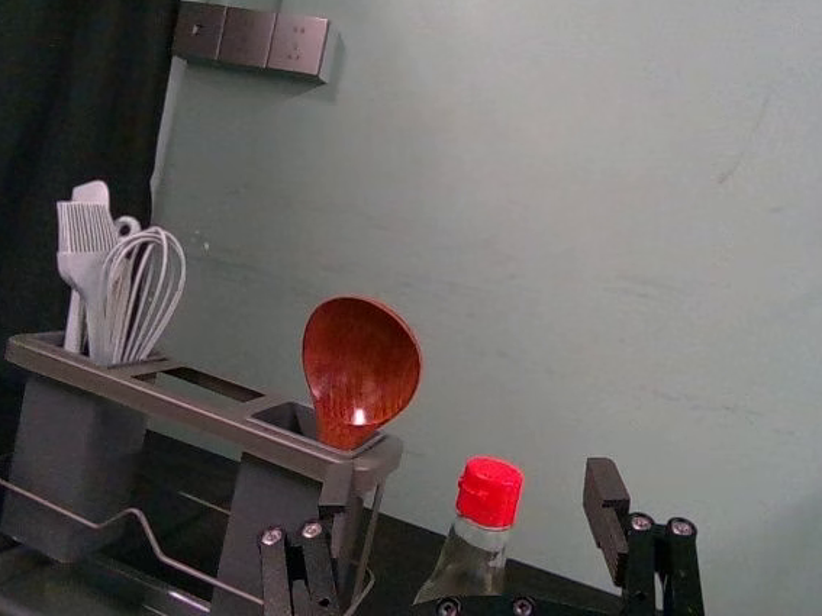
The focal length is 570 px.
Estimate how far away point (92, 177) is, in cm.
88.6
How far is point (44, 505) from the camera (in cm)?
32.5
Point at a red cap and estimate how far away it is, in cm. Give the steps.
Pixel: (492, 481)
Edges: (480, 525), (496, 458)
Span in the image = sqrt((496 - 480)^2 + (525 - 458)^2) = 69 px
Real span ≈ 3.2 cm
Depth = focal length * real span / span in the image = 570 * 3.2 / 69 = 26.4 cm
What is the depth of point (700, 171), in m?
0.772
